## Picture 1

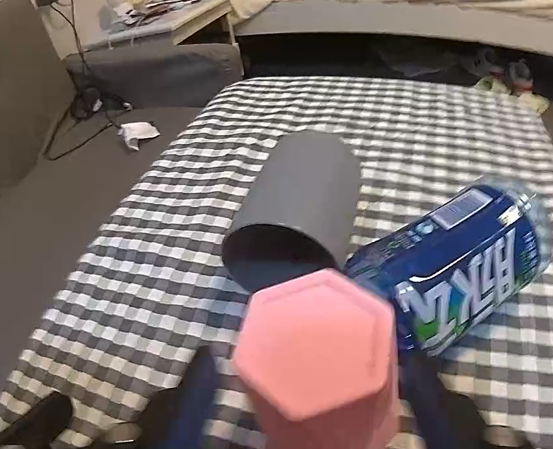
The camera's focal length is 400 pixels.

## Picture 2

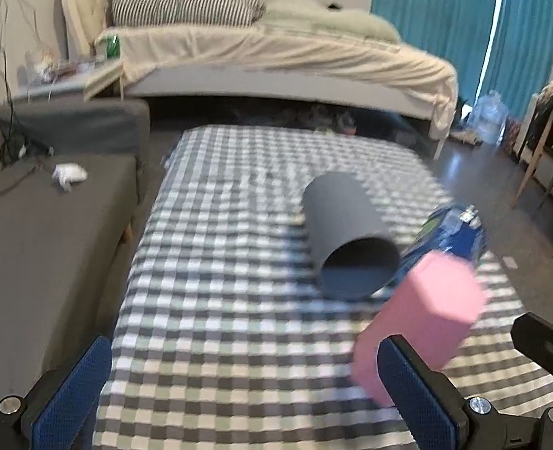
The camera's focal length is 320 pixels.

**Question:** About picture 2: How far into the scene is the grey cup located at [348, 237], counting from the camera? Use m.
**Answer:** The range from the camera to the grey cup located at [348, 237] is 0.230m.

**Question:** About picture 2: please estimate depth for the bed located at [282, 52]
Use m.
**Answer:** The bed located at [282, 52] sits 1.436m from the camera.

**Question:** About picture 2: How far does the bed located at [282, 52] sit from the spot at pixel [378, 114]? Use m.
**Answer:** The Euclidean distance from the spot at pixel [378, 114] to the bed located at [282, 52] measures 0.959m.

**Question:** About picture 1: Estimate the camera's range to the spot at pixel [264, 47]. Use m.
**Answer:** Seen from the camera, the spot at pixel [264, 47] lies at a depth of 1.942m.

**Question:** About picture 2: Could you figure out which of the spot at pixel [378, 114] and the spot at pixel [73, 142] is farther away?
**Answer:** Of the spot at pixel [378, 114] and the spot at pixel [73, 142], the one farther from the camera is the spot at pixel [378, 114].

